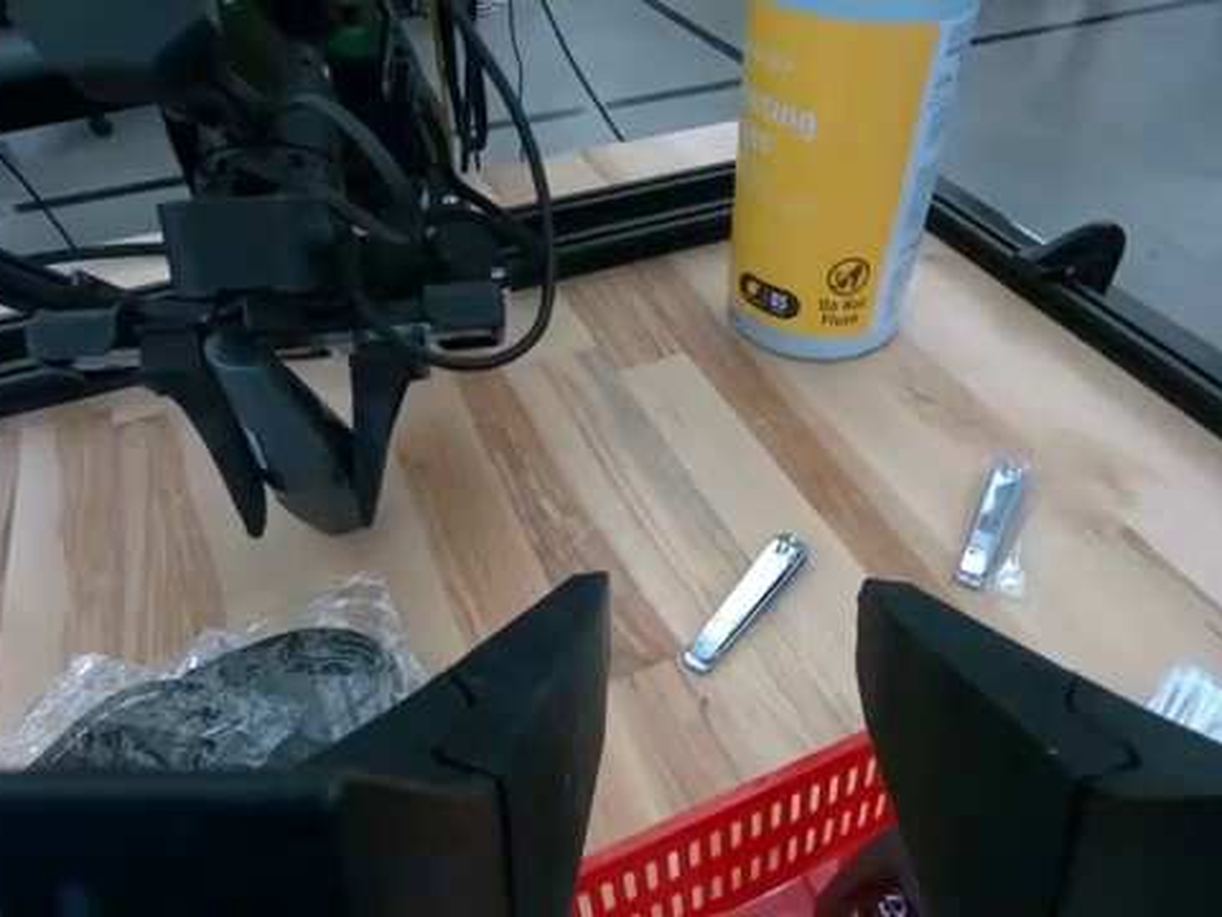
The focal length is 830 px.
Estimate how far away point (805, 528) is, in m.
0.393
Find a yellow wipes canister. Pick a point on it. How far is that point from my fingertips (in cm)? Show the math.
Where the fingertips would meet: pixel (734, 603), depth ≈ 10.9 cm
Yellow wipes canister: pixel (849, 59), depth ≈ 37.0 cm
Forward = object depth − fingertip depth = 37.0 − 10.9 = 26.1 cm
Right of the fingertips ≈ 7.7 cm
Down from the fingertips ≈ -19.9 cm
Total distance = √(forward² + right² + down²) = √(26.1² + 7.7² + (-19.9)²) = 33.7 cm
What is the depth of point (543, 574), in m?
0.373
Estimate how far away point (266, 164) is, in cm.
31.6
